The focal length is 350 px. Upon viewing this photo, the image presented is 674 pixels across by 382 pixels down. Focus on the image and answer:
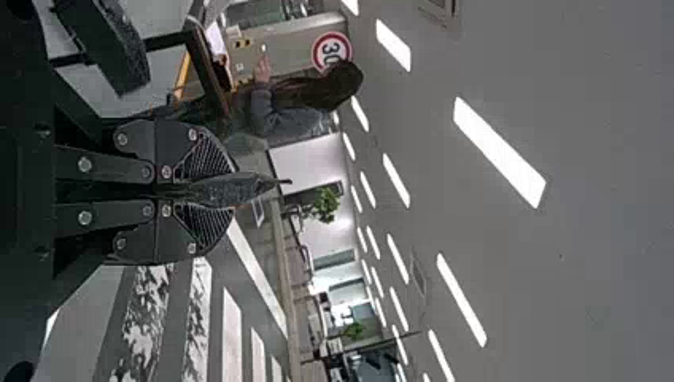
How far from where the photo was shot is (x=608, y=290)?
79.01 inches

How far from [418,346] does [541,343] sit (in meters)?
5.38

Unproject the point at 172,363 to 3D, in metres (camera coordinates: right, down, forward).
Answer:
(-1.127, 1.156, 2.270)

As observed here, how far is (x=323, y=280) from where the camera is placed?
9.87 meters

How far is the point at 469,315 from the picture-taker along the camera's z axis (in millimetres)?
4272

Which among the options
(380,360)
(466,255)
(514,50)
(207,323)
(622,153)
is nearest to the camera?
(622,153)

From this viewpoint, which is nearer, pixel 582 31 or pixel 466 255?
pixel 582 31

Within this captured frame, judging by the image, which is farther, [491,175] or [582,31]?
[491,175]

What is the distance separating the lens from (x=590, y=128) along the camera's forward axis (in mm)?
1879

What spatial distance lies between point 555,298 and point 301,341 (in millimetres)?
5849

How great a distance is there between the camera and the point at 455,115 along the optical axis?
3.44 meters

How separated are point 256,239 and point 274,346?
199.9cm

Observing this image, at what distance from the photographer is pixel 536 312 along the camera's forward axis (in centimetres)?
282.6

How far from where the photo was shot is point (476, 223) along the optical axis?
3537mm

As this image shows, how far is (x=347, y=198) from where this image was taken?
32.472 feet

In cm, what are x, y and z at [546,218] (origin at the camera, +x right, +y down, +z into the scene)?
(143.7, 20.8, 242.1)

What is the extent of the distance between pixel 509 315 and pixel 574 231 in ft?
4.86

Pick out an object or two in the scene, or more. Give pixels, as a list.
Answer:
- packet (242, 190)
